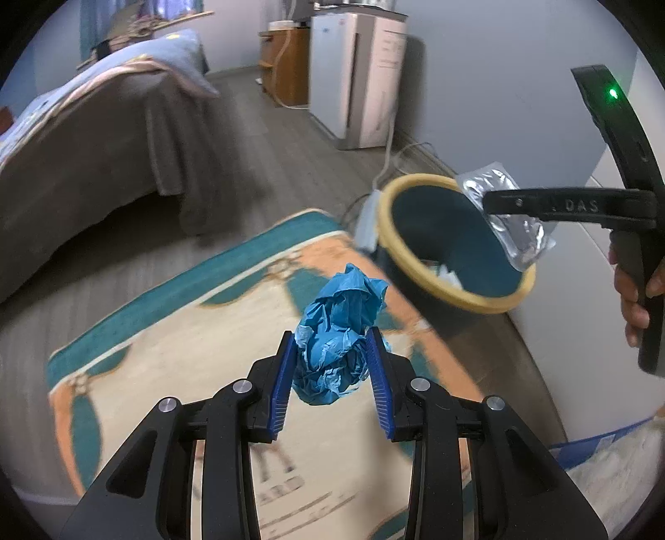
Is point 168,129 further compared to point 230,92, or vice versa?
point 230,92

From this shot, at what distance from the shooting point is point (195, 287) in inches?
10.65

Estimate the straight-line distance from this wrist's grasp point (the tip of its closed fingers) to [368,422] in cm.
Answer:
13.3

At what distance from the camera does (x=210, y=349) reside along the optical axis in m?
0.24

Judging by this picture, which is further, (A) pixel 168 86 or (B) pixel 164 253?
(B) pixel 164 253

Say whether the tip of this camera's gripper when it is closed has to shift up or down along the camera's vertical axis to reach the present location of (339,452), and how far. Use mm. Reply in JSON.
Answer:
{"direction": "down", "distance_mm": 127}

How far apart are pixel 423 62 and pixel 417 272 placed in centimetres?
88.3

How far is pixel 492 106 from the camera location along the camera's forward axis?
50.9 centimetres

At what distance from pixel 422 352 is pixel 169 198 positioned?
2.883 ft

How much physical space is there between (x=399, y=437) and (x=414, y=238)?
0.46 m

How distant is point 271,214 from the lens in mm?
694

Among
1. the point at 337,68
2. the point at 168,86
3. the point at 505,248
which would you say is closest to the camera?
the point at 505,248

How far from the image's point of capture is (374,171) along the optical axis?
855mm

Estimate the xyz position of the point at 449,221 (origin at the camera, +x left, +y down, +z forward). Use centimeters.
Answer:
(-22.1, -10.1, 44.4)

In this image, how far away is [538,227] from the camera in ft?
0.54

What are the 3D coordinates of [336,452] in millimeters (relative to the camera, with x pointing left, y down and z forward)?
(-3, 162, 192)

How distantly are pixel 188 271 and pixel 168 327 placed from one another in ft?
0.24

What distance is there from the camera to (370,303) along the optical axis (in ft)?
0.42

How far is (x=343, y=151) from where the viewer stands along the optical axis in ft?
3.05

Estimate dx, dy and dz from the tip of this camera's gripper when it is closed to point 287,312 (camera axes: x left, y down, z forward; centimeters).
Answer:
(4.8, 0.6, 13.8)

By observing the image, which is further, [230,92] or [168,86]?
[230,92]

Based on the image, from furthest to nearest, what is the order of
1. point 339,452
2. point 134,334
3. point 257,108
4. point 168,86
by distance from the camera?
point 257,108 → point 168,86 → point 134,334 → point 339,452

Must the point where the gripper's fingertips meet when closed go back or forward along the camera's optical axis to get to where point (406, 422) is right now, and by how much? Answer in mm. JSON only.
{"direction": "back", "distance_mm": 69}

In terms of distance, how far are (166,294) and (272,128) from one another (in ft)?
3.47

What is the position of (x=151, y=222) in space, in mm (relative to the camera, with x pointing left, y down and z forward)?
(577, -165, 656)

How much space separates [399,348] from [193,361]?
21.7 centimetres

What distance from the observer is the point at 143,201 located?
2.345 feet
